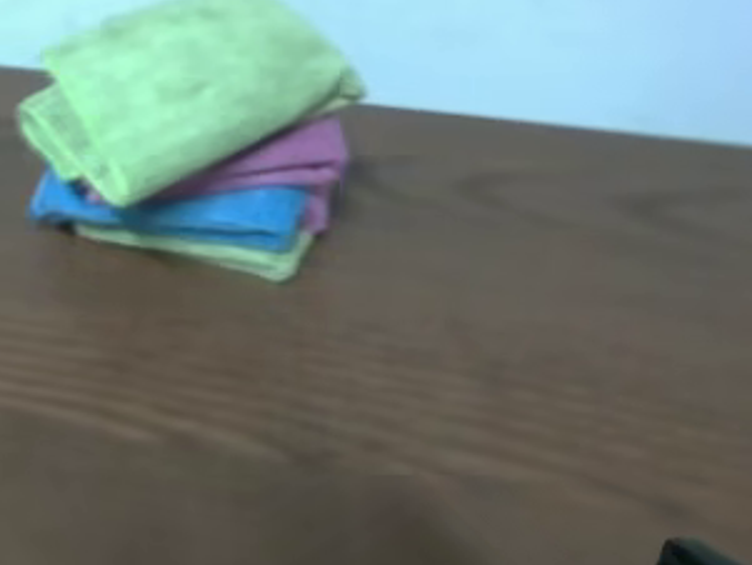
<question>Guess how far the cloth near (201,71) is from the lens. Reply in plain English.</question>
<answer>Maybe 43.5cm.</answer>
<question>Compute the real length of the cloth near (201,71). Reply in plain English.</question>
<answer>16.5cm end to end.</answer>
